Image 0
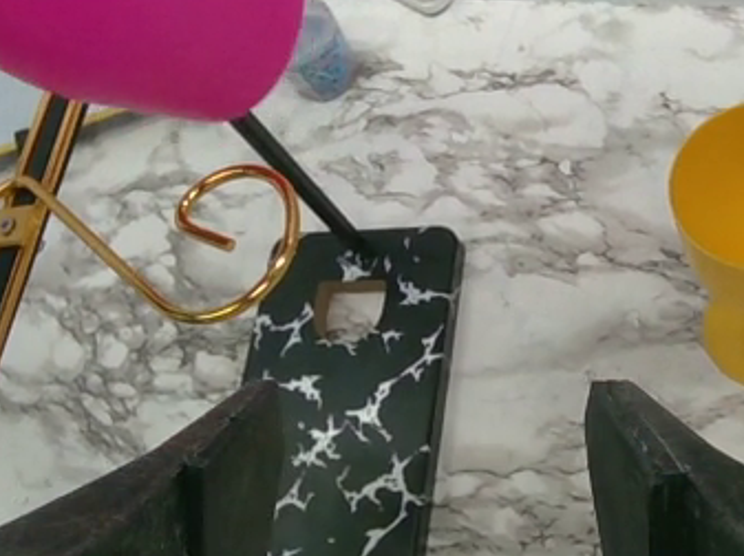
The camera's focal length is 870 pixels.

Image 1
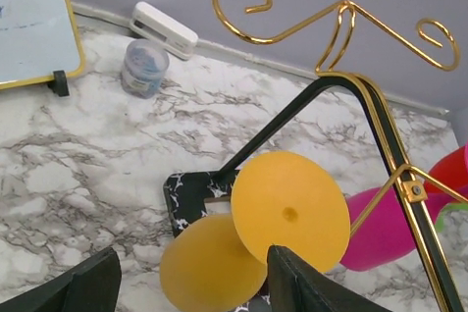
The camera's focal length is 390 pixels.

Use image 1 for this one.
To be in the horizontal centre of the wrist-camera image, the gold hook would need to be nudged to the left.
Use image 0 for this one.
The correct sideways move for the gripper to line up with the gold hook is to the left.
